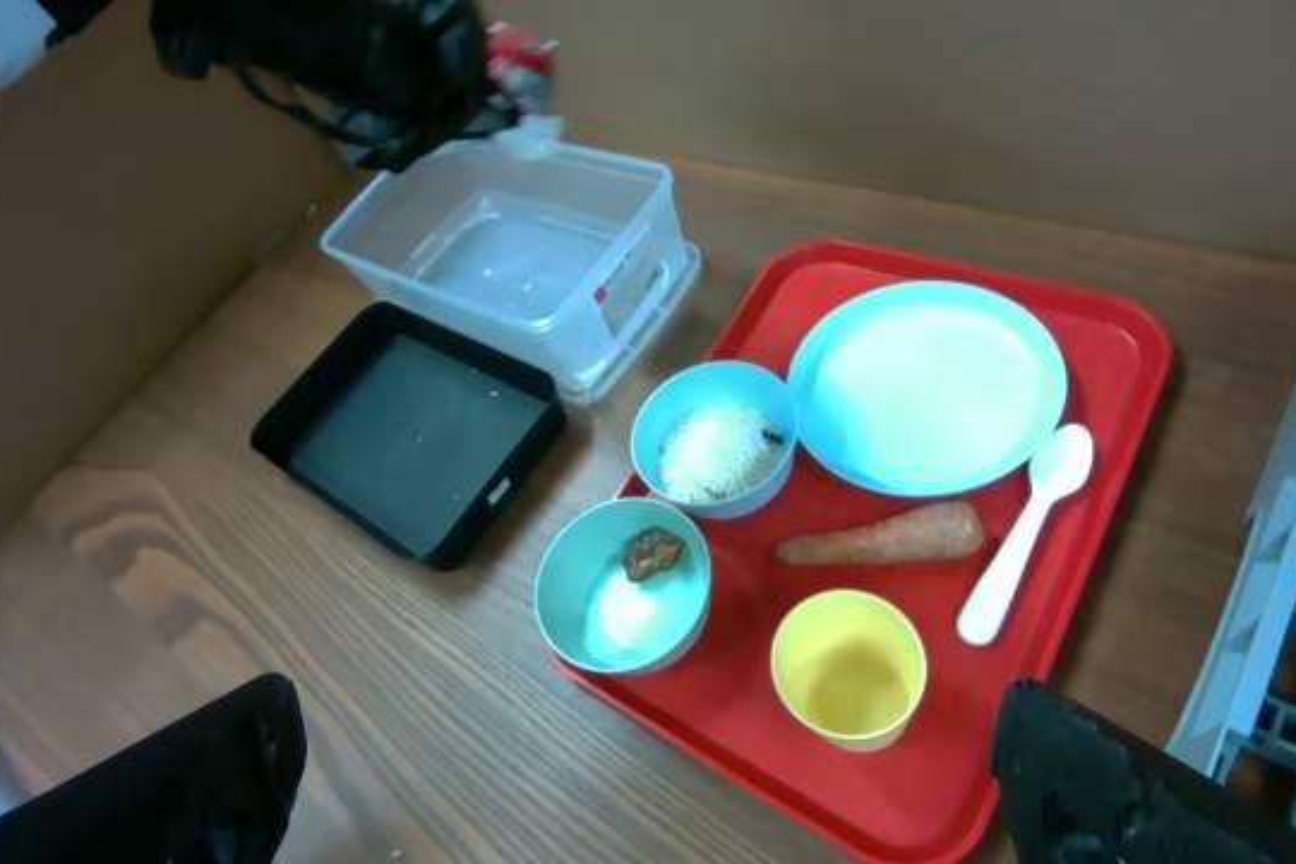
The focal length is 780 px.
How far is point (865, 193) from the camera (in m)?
0.694
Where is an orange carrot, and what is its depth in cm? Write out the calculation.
Pixel: (934, 531)
Edges: (776, 555), (980, 526)
Apparent size = sqrt((980 - 776)^2 + (555 - 526)^2) = 206 px
True size: about 12.6 cm
Depth = focal length * true size / apparent size = 780 * 12.6 / 206 = 47.7 cm
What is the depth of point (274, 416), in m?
0.711
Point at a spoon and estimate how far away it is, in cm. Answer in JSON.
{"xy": [1064, 459], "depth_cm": 48.9}
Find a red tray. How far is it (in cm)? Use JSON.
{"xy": [898, 802], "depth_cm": 42.5}
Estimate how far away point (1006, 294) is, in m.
0.580
